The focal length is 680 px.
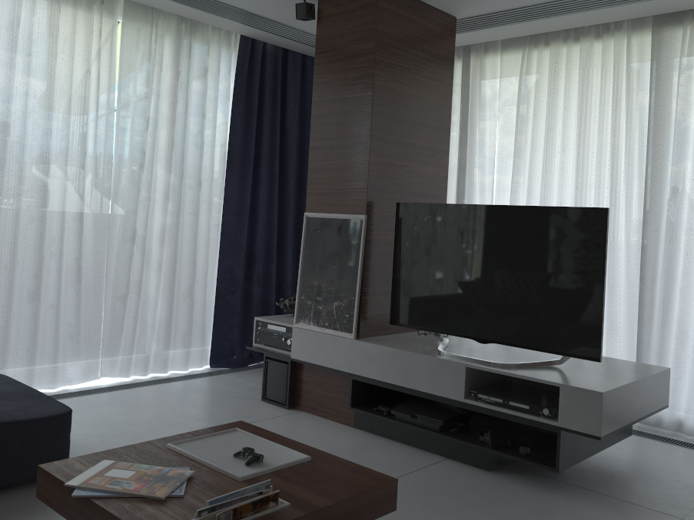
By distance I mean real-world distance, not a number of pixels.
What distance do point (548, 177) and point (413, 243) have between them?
4.69 feet

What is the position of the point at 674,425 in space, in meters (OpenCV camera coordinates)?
(1.98, 0.99, 4.16)

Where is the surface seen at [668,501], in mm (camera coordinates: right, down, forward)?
(1423, 1069, 3075)

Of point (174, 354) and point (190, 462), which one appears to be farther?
point (174, 354)

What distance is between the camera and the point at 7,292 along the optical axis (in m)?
4.08

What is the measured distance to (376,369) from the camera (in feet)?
12.2

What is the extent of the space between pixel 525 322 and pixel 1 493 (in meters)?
2.40

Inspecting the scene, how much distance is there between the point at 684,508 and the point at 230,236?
3.48 meters

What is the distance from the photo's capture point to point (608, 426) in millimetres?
2946

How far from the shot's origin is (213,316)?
17.2 ft

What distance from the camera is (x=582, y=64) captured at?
177 inches

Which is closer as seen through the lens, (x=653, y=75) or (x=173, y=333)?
(x=653, y=75)

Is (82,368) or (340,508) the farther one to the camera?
(82,368)

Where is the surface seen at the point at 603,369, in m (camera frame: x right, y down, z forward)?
(1.27, 0.54, 3.40)

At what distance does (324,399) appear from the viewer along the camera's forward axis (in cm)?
407

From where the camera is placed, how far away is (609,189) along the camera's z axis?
444 centimetres

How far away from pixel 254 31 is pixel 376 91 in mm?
1609

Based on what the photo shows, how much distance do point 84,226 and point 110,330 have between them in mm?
721

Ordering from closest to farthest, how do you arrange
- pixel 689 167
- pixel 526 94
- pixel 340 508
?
pixel 340 508 < pixel 689 167 < pixel 526 94

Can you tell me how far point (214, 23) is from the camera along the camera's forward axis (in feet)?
15.9

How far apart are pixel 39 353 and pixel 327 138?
2223mm

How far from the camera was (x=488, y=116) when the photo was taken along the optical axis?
504 cm

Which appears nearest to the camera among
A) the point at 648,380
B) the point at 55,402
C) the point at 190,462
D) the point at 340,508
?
the point at 340,508
